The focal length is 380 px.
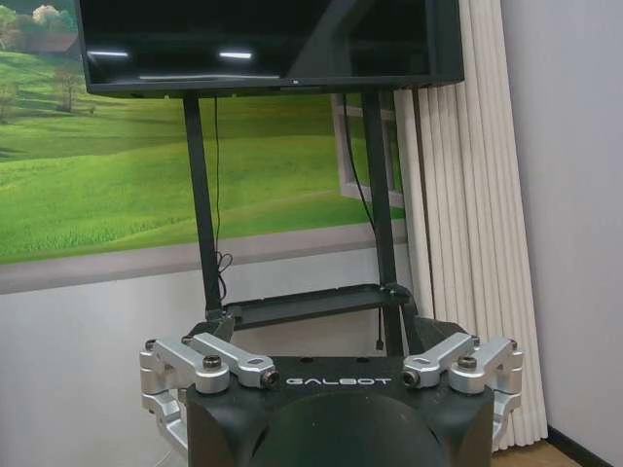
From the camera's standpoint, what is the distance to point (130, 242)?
3.679 ft

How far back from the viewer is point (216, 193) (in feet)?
3.797

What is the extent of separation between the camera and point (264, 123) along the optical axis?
1175 mm

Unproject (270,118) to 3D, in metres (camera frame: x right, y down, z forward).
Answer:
(-0.114, -0.369, 1.178)

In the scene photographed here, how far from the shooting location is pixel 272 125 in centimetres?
118.0

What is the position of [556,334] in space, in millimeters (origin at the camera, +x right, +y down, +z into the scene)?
(761, 298, 1150)

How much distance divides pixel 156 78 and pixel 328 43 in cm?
43.1

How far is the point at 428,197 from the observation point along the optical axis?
1130 millimetres

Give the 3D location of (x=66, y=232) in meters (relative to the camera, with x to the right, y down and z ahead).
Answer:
(-0.694, -0.014, 1.088)

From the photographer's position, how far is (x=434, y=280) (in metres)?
1.140

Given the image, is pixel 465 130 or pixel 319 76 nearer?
pixel 319 76

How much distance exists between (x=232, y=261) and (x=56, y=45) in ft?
2.593

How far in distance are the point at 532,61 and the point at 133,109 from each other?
1183 mm

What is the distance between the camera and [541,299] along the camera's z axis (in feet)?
3.890

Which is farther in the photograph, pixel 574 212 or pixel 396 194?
pixel 396 194

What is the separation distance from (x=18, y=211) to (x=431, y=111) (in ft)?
4.016

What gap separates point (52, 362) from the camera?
1096 millimetres

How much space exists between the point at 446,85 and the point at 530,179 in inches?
15.90

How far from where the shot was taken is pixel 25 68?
1054 mm

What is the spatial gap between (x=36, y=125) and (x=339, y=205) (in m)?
0.910
